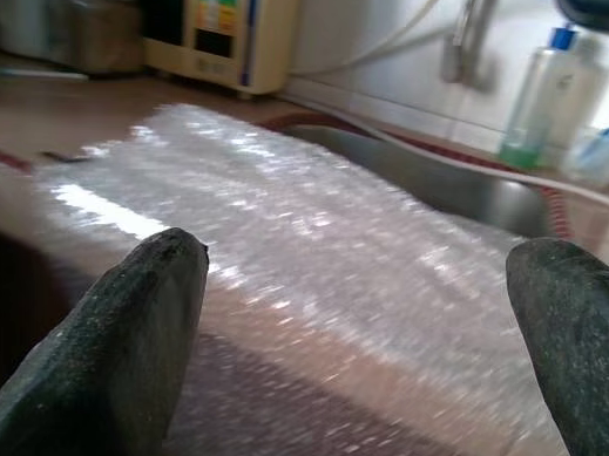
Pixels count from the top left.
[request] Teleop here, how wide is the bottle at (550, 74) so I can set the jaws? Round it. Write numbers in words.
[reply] Six centimetres
